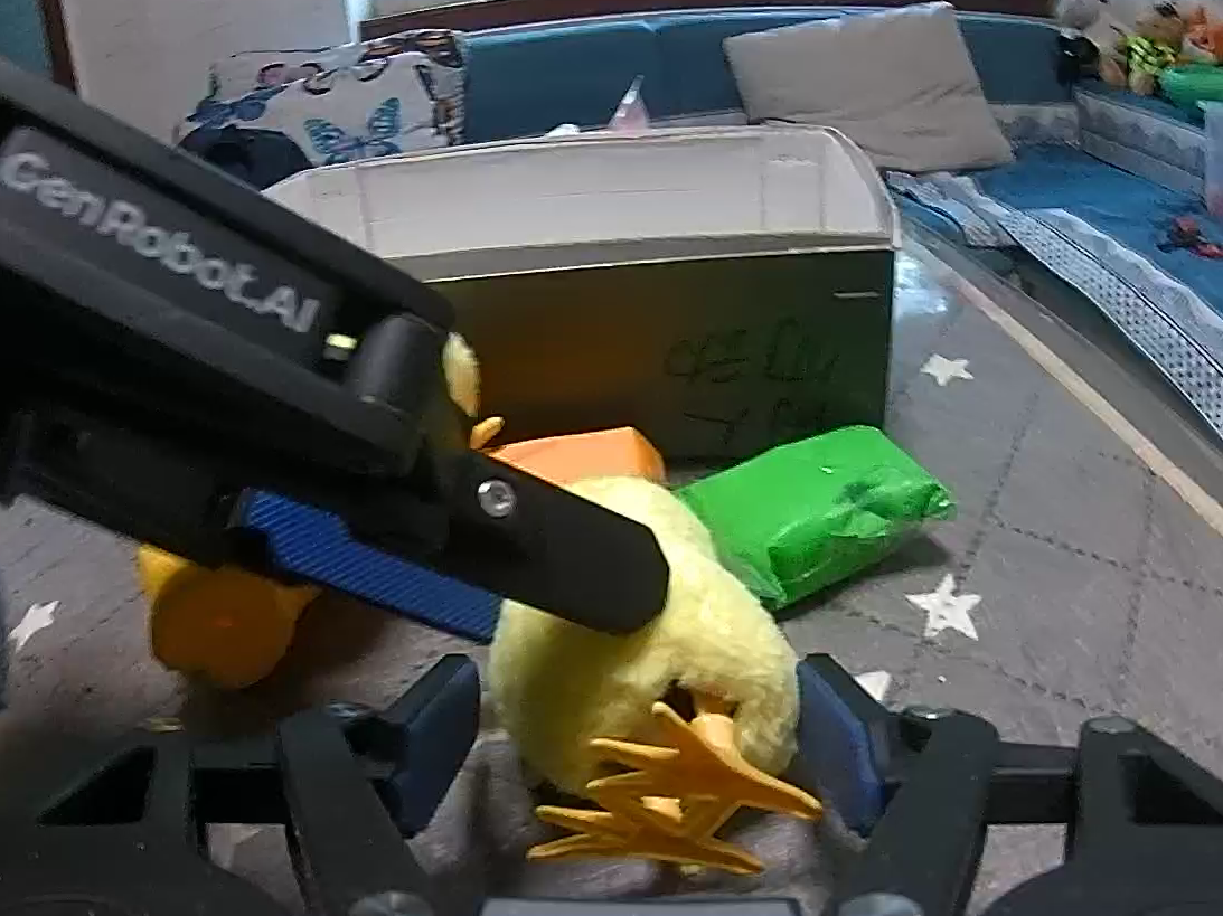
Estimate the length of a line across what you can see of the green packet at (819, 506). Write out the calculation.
Real size: about 4.0 cm
Edge pixels: (790, 444), (851, 574)
Size in pixels = sqrt((851 - 790)^2 + (574 - 444)^2) = 144 px
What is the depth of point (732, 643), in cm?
13.6
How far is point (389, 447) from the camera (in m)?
0.099
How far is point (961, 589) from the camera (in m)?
0.214
